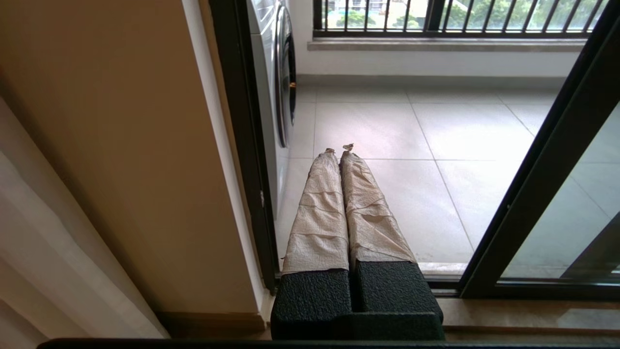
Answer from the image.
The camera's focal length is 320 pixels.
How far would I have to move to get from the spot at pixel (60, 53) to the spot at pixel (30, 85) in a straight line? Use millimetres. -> 109
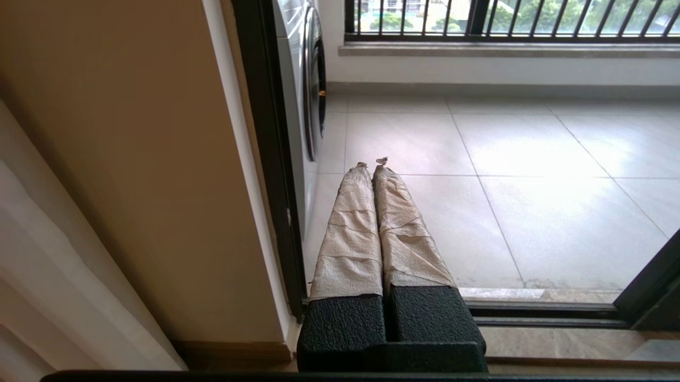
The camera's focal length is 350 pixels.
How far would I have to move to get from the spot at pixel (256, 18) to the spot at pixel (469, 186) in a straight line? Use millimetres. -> 1274
